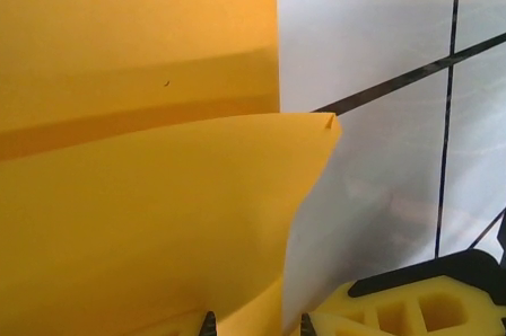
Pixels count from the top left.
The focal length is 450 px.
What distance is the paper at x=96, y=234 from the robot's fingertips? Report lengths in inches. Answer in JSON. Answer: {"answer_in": 1.7}
